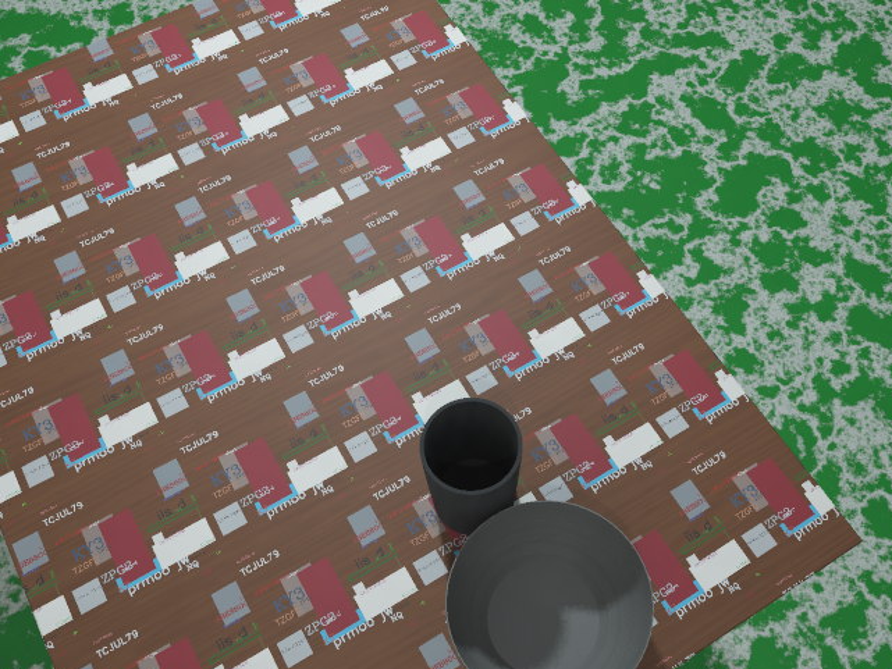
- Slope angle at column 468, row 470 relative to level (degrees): 0 deg
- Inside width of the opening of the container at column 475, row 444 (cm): 9.4 centimeters
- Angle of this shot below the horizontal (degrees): 63 deg
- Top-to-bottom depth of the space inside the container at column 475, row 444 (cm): 16.9 centimeters
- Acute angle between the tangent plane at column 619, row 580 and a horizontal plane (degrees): 64 deg
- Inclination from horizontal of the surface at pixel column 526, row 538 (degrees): 59 deg
